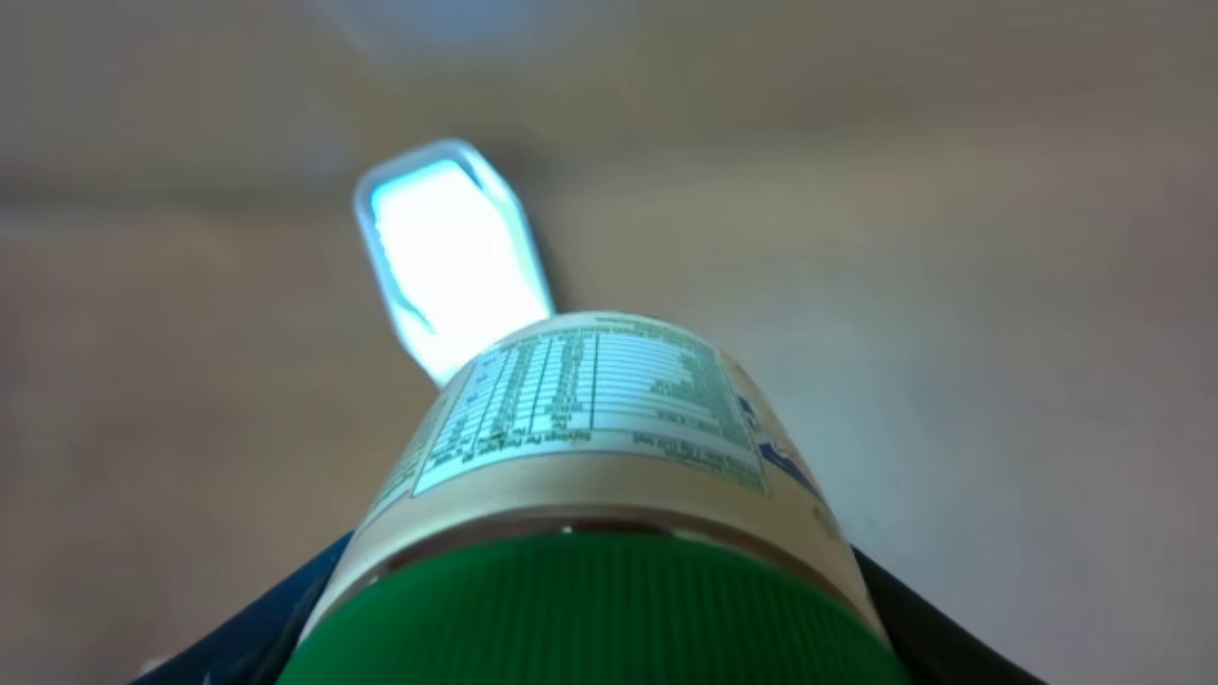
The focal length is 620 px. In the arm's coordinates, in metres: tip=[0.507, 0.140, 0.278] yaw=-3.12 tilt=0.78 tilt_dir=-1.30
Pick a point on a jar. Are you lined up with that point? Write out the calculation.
Jar: at (590, 429)
Spot straight below the gripper: (602, 566)
Offset right in the picture ≈ 0.004 m
Offset up in the picture ≈ 0.017 m
Picture right, in the arm's axes = (cos(yaw), sin(yaw)) = (cos(-3.12), sin(-3.12)) = (-1.000, -0.022)
Picture up, in the arm's axes = (-sin(yaw), cos(yaw)) = (0.022, -1.000)
Move = offset right × picture right + offset up × picture up = 0.004 × (-1.000, -0.022) + 0.017 × (0.022, -1.000) = (-0.004, -0.017) m
New position = tip + move = (0.507, 0.140) + (-0.004, -0.017) = (0.503, 0.123) m
Length of the move = √((-0.004)² + (-0.017)²) = 0.017 m
Lined up (within 0.02 m)? 0.017 < 0.02, so yes
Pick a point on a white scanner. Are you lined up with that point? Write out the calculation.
White scanner: at (451, 240)
Spot straight below the gripper: (602, 566)
Offset right in the picture ≈ -0.149 m
Offset up in the picture ≈ 0.181 m
Picture right, in the arm's axes = (cos(yaw), sin(yaw)) = (cos(-3.12), sin(-3.12)) = (-1.000, -0.022)
Picture up, in the arm's axes = (-sin(yaw), cos(yaw)) = (0.022, -1.000)
Move = offset right × picture right + offset up × picture up = -0.149 × (-1.000, -0.022) + 0.181 × (0.022, -1.000) = (0.153, -0.178) m
New position = tip + move = (0.507, 0.140) + (0.153, -0.178) = (0.660, -0.038) m
Length of the move = √(0.153² + (-0.178)²) = 0.235 m
Lined up (within 0.02 m)? 0.235 ≥ 0.02, so no
